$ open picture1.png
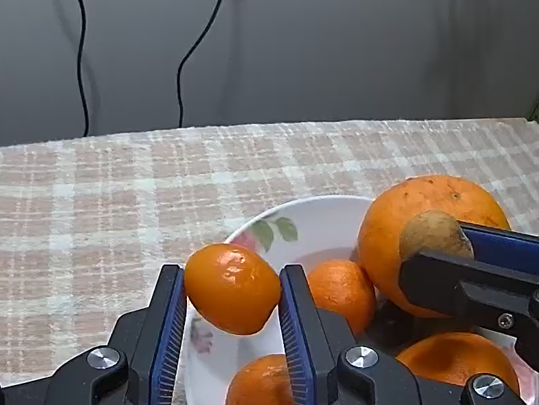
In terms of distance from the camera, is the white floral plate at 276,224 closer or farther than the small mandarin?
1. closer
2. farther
2
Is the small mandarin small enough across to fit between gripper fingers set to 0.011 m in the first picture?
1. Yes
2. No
2
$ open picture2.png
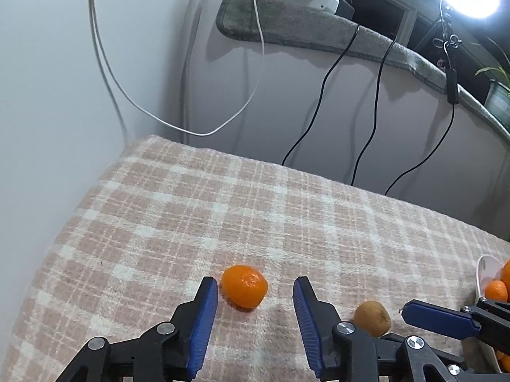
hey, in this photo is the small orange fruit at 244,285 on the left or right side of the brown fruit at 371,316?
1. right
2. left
2
